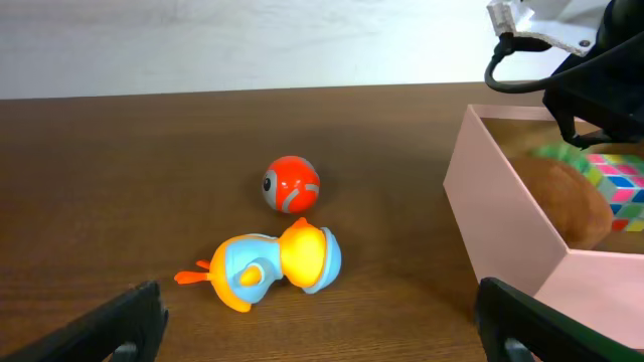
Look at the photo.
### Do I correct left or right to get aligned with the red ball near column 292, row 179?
left

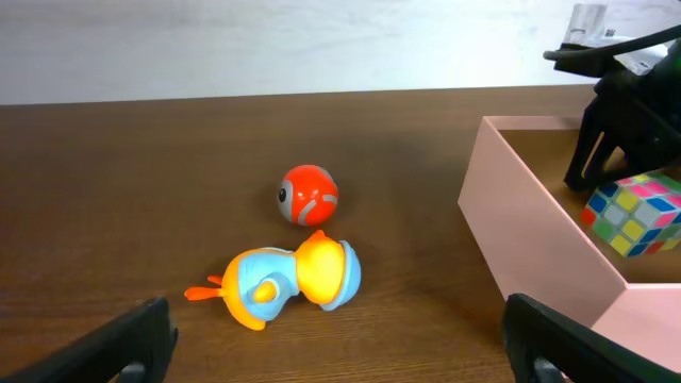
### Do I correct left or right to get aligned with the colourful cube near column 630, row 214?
right

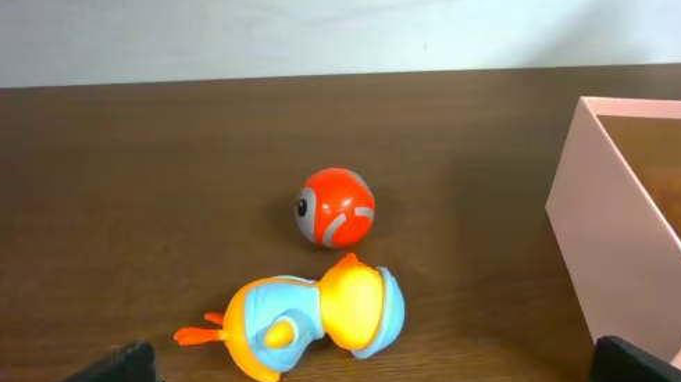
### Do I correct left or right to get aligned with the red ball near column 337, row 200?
left

